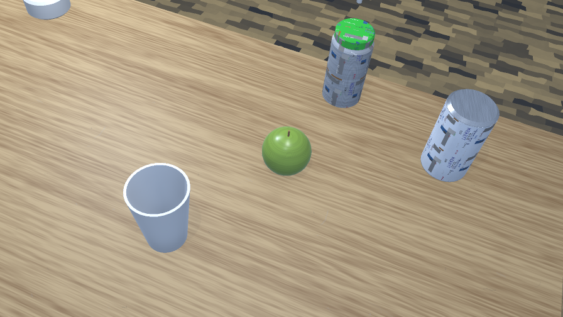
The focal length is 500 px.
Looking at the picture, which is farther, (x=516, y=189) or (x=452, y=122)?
(x=516, y=189)

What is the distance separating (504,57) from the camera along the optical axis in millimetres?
2400

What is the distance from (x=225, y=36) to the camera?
0.864 meters

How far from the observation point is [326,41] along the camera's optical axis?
7.812 ft

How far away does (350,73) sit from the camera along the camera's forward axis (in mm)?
712

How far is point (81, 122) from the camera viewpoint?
72.0 cm

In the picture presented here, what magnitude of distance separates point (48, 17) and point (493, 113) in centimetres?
72.6

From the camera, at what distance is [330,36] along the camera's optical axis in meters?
2.407

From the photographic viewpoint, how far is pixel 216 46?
0.846m

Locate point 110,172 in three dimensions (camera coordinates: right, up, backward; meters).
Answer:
(-0.229, -0.019, -0.669)

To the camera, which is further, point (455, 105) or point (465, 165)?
point (465, 165)

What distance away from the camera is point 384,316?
0.570 metres

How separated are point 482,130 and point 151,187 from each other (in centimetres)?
40.4

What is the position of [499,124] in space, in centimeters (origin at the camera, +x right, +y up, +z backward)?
(33.9, 5.2, -77.5)

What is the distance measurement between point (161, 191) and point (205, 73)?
275 millimetres

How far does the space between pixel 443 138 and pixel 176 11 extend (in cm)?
206.8

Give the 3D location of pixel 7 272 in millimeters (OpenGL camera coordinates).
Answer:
(-315, -130, -572)

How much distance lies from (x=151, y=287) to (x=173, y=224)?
8.5 centimetres

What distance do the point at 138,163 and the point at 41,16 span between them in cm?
36.7

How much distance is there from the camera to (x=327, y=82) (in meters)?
0.749

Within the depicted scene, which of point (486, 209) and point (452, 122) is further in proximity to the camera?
point (486, 209)

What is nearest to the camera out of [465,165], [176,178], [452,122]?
[176,178]

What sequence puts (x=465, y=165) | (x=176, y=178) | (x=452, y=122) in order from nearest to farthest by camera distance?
1. (x=176, y=178)
2. (x=452, y=122)
3. (x=465, y=165)
